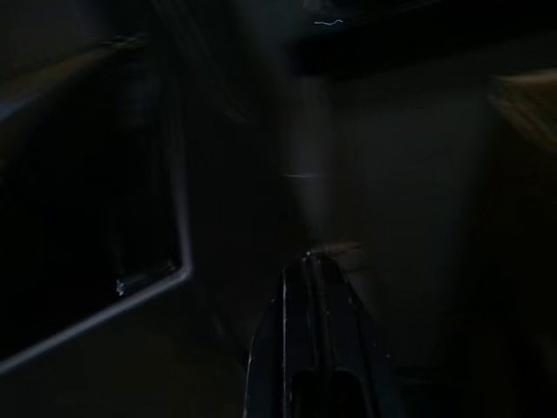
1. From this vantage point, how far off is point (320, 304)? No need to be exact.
About 84 mm
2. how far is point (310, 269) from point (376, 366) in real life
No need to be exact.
About 31 mm
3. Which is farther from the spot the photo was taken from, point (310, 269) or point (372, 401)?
Point (310, 269)
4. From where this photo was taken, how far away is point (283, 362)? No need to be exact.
About 71 mm
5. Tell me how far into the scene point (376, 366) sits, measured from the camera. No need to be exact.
About 71 mm
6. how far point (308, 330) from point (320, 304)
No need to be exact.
About 8 mm
